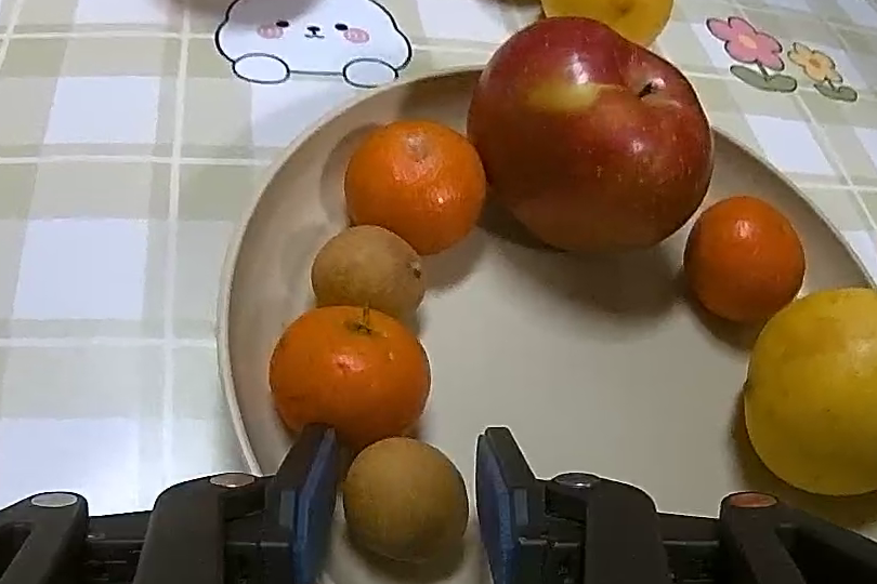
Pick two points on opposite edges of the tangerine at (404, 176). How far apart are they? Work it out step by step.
True size ≈ 3.6 cm
Endpoints: (352, 153), (481, 211)
Size in pixels = √((481 - 352)² + (211 - 153)²) = 141 px
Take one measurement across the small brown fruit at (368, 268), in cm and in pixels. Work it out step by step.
True size ≈ 2.6 cm
Endpoints: (314, 260), (422, 277)
Size in pixels = √((422 - 314)² + (277 - 260)²) = 109 px
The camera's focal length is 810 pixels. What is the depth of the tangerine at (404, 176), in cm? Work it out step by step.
Distance from the camera = focal length × true size / size in pixels = 810 × 3.6 / 141 = 20.7 cm
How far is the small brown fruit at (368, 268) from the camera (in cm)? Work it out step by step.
Distance from the camera = focal length × true size / size in pixels = 810 × 2.6 / 109 = 19.3 cm
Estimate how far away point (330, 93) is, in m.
0.268
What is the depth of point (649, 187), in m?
0.198
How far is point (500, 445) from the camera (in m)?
0.136
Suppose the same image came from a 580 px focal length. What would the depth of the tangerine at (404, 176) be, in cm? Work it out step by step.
Distance from the camera = focal length × true size / size in pixels = 580 × 3.6 / 141 = 14.8 cm
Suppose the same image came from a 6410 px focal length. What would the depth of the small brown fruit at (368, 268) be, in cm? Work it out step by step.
Distance from the camera = focal length × true size / size in pixels = 6410 × 2.6 / 109 = 152.9 cm
